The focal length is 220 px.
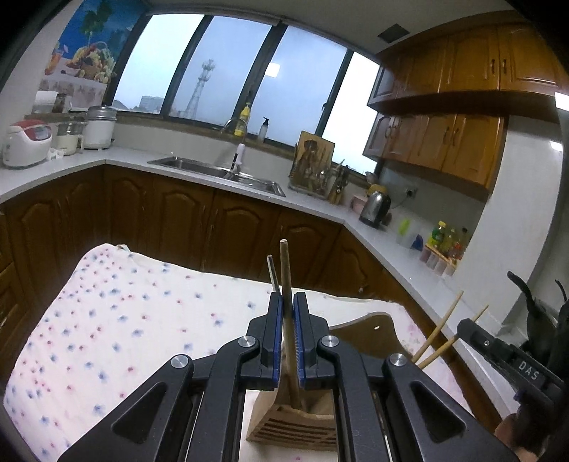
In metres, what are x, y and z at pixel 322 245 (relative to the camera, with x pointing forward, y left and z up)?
(1.227, -0.196, -0.017)

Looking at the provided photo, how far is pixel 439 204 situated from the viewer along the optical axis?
1157 mm

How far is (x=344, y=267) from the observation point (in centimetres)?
109.5

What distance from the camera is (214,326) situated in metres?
0.290

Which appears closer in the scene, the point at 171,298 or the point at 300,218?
the point at 171,298

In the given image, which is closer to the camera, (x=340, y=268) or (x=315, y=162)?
(x=340, y=268)

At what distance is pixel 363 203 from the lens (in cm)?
146.3

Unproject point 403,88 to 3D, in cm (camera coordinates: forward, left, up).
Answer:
(102.6, -76.9, 102.2)

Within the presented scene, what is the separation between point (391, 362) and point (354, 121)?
198.7 centimetres

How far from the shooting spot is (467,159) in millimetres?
698

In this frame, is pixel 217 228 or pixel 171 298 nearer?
pixel 171 298

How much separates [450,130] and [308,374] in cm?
127.5

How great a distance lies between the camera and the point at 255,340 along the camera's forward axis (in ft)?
0.255

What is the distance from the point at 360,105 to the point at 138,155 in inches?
70.34

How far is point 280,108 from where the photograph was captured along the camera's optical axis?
59.57 inches

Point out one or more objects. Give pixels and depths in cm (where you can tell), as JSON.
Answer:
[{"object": "brown wooden chopstick", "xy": [286, 270]}, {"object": "utensil rack", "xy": [313, 171], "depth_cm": 141.5}, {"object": "kettle", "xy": [375, 208], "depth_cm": 124.0}, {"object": "sink", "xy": [217, 171]}, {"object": "flowered cloth", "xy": [125, 320], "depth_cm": 22.6}, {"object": "rice cooker", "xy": [27, 142]}]

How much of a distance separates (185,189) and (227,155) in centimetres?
59.8

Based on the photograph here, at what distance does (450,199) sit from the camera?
1.067 m
